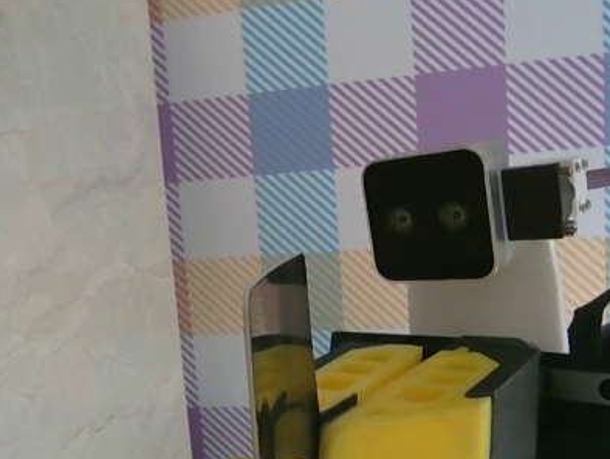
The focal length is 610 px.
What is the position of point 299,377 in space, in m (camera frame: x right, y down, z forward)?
(-0.001, 0.027, 0.108)

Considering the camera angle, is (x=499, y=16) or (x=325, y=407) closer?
(x=325, y=407)

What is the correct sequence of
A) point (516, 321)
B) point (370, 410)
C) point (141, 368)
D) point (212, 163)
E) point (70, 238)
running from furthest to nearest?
point (212, 163)
point (141, 368)
point (70, 238)
point (516, 321)
point (370, 410)

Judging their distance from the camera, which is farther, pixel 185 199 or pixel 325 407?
pixel 185 199

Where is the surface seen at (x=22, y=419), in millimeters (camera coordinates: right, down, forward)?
(-171, 115, 350)

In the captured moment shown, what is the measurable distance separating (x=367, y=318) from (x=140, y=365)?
26.4cm

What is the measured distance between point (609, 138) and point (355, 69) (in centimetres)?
26.0

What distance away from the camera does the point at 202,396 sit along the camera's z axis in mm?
705

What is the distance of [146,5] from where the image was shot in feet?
1.938

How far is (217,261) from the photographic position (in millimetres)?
688

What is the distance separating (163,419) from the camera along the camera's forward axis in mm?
561

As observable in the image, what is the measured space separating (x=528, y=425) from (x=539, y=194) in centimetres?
6.9

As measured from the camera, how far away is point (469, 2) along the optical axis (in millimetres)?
630

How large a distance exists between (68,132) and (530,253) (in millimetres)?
346

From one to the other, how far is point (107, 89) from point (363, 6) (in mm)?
289

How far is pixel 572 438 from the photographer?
173 millimetres

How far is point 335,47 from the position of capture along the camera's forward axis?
0.652 metres

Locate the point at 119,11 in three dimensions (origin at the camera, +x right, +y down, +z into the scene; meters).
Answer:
(-0.163, -0.191, 0.533)

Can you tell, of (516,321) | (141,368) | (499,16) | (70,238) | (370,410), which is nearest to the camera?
(370,410)

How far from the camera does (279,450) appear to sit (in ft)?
0.324

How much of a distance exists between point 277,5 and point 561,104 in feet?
1.001

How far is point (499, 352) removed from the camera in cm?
16.7

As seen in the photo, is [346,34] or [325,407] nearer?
[325,407]
